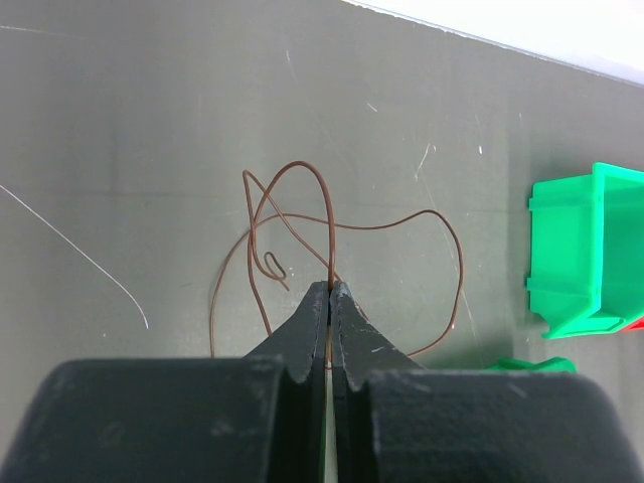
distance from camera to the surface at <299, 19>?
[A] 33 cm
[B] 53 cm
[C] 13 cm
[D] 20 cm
A
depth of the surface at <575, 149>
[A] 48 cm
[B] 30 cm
A
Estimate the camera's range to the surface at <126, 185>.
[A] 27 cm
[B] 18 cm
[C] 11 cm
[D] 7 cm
A
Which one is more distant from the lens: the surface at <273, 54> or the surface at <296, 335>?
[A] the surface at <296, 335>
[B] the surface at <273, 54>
B
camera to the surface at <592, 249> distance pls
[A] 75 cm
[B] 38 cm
B
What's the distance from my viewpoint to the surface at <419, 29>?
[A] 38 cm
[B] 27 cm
A
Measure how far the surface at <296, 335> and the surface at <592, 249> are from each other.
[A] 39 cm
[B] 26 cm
A
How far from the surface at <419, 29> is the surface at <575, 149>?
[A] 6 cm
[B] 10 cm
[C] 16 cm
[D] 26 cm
D
